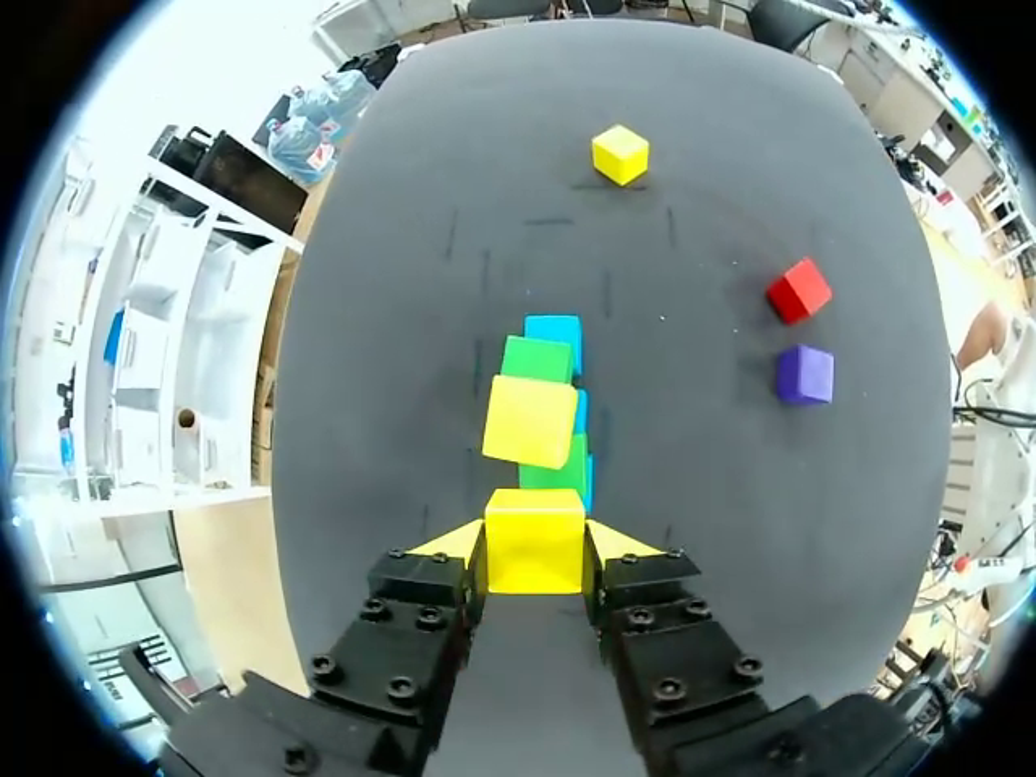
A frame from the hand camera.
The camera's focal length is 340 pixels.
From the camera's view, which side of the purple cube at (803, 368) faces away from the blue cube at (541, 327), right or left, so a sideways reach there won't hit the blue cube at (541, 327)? right
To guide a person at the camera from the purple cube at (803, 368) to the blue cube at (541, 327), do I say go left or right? left
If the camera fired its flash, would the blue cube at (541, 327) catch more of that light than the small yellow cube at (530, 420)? no
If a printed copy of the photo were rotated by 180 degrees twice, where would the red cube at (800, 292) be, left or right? right
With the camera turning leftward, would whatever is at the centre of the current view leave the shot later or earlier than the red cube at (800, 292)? later
